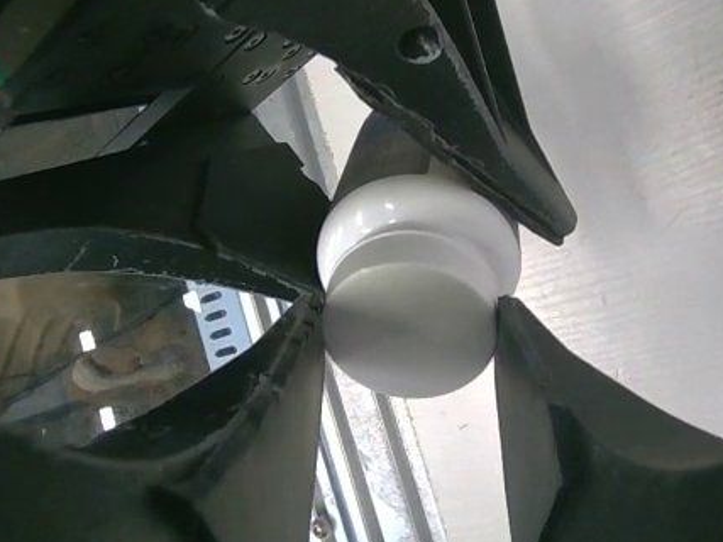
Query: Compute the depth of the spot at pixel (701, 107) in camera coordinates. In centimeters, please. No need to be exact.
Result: About 24 centimeters
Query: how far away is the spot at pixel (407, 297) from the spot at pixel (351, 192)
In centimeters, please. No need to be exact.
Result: About 3 centimeters
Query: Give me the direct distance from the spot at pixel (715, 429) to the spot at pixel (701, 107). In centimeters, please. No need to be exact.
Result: About 13 centimeters
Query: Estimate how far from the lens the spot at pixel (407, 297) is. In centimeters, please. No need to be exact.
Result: About 14 centimeters
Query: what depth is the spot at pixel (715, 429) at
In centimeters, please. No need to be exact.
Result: About 25 centimeters
